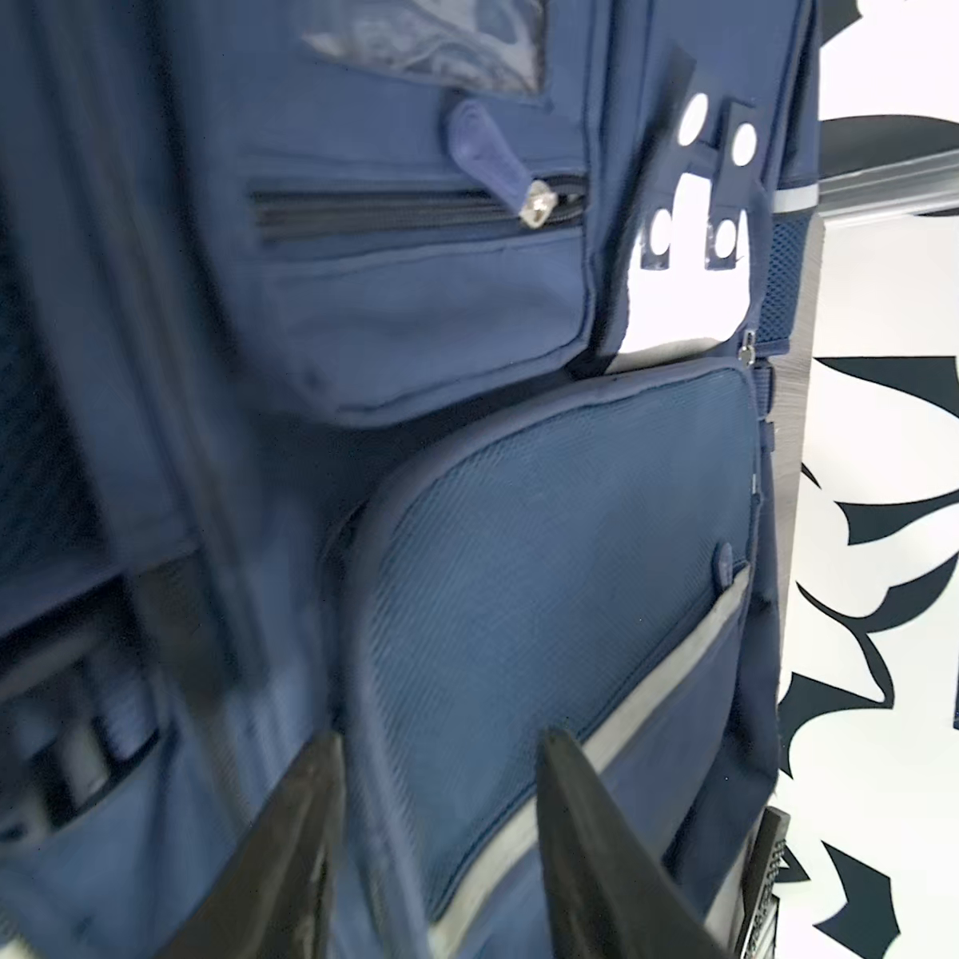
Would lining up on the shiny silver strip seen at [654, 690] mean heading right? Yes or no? yes
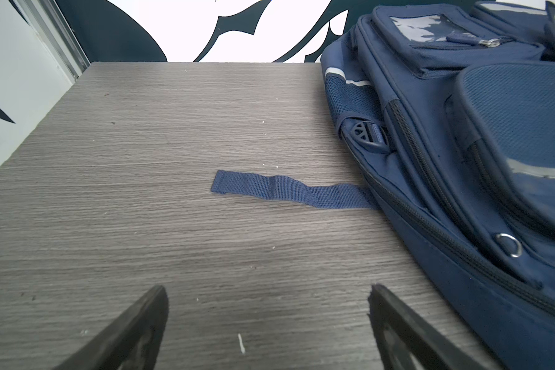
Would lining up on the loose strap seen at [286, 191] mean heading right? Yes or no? yes
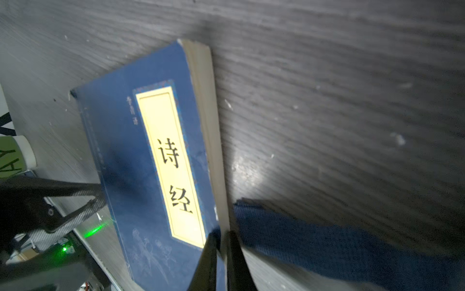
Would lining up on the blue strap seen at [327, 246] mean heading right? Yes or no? yes
